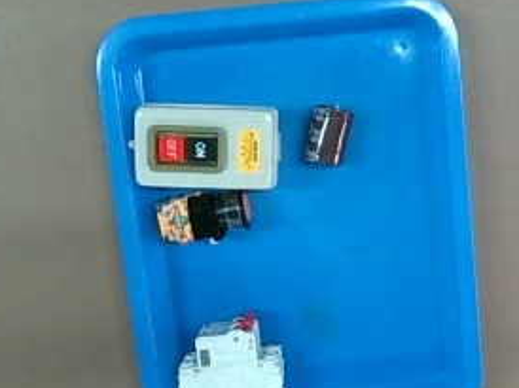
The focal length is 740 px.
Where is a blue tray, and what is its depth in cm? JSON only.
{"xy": [353, 258], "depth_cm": 58.4}
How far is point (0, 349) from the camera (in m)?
0.588
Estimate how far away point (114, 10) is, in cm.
54.9
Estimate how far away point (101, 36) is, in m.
0.552
